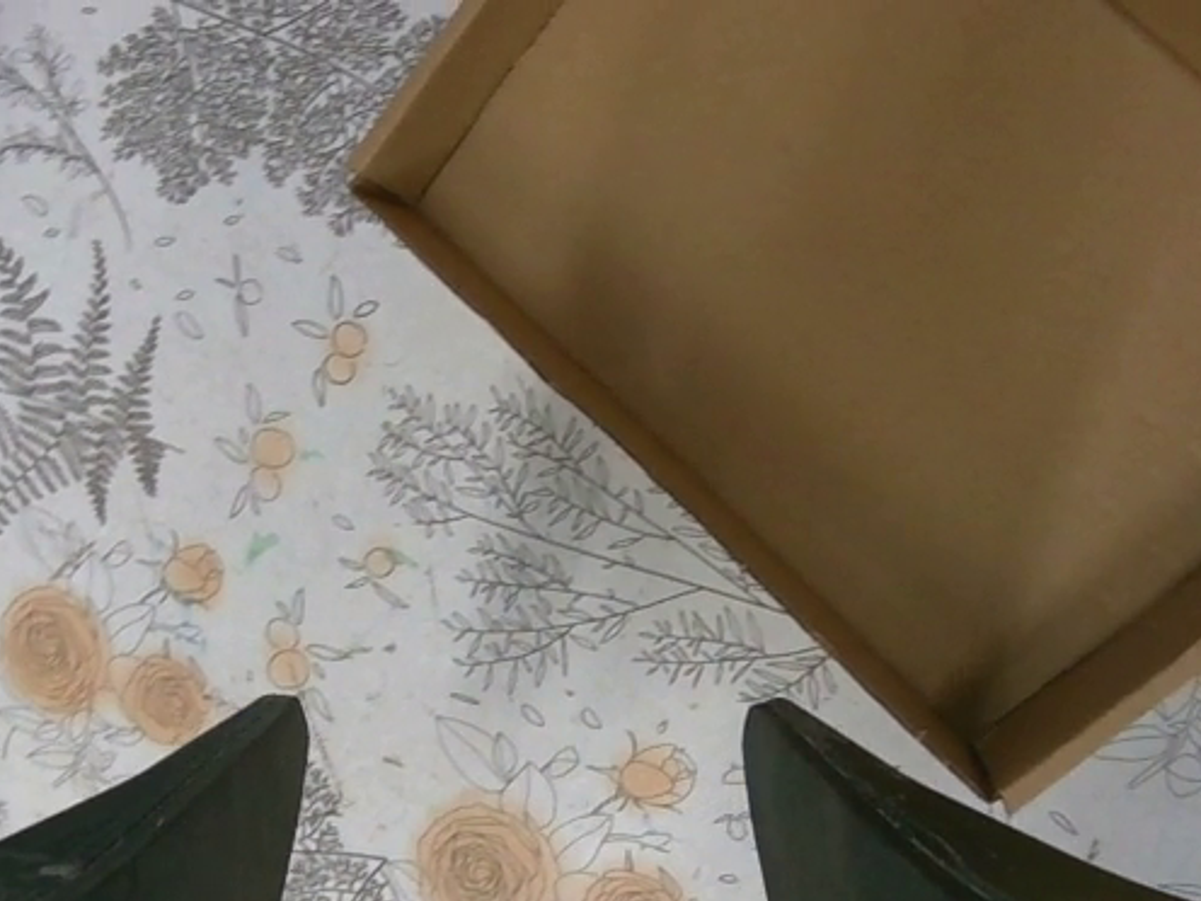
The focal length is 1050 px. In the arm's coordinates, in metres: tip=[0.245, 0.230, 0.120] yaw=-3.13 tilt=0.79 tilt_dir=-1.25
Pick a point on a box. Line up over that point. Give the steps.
Box: at (1035, 291)
Where the gripper would land: (666, 607)
Error right in the image ~ 0.080 m
Error up in the image ~ 0.072 m
Image right, in the arm's axes = (cos(yaw), sin(yaw)) = (cos(-3.13), sin(-3.13)) = (-1.000, -0.012)
Image up, in the arm's axes = (-sin(yaw), cos(yaw)) = (0.012, -1.000)
Move = error right * image right + error up * image up = 0.080 * (-1.000, -0.012) + 0.072 * (0.012, -1.000) = (-0.079, -0.073) m
New position = tip + move = (0.245, 0.230) + (-0.079, -0.073) = (0.166, 0.157) m
Distance to move = sqrt((-0.079)**2 + (-0.073)**2) = 0.108 m
Lined up already (within 0.02 m)? 0.108 >= 0.02, so no
